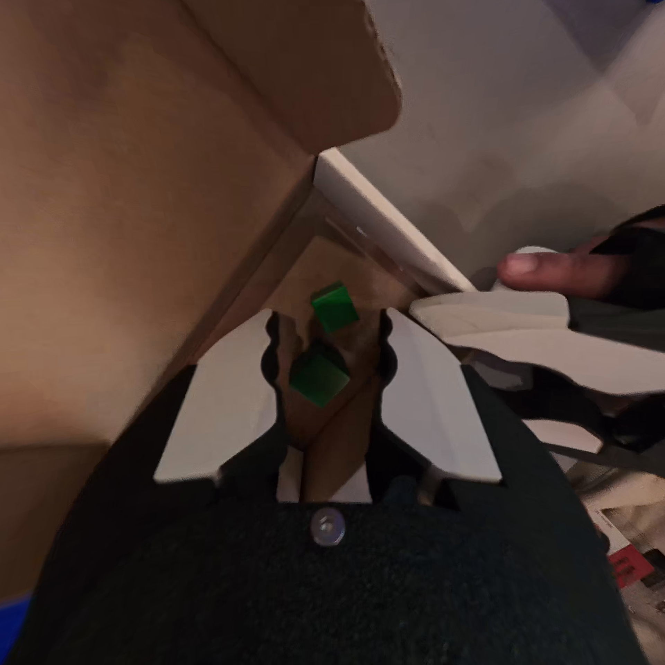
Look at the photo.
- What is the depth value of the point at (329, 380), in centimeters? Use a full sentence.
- The point at (329, 380) is at a depth of 15.4 cm.
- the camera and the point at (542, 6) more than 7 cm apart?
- yes
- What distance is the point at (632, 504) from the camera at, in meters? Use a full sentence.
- The distance from the camera to the point at (632, 504) is 0.271 m.
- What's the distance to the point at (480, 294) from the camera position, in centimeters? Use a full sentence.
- The distance between the lens and the point at (480, 294) is 11.0 cm.
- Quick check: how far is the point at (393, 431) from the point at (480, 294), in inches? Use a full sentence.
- As the crow flies, the point at (393, 431) to the point at (480, 294) is 2.8 in.
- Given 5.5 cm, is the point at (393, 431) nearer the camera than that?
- no
